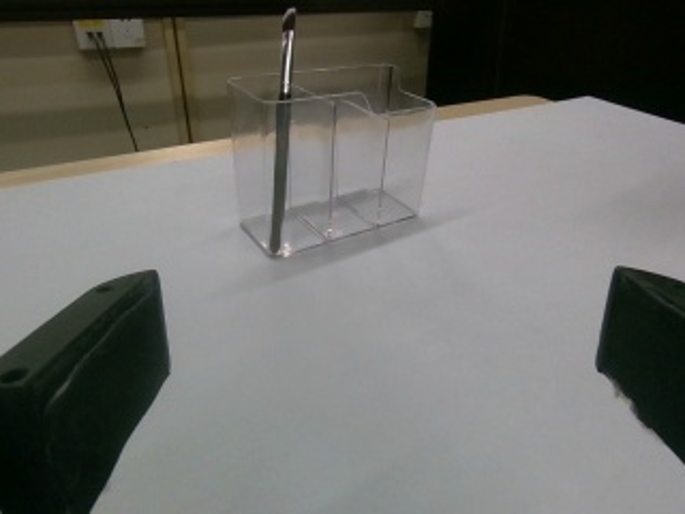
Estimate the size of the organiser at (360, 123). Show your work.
True size ≈ 13.0 cm
Edges: (236, 168), (426, 151)
Size in pixels = √((426 - 236)² + (168 - 151)²) = 191 px
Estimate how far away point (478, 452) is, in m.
0.19
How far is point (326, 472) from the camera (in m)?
0.18
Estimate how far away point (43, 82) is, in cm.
120.3
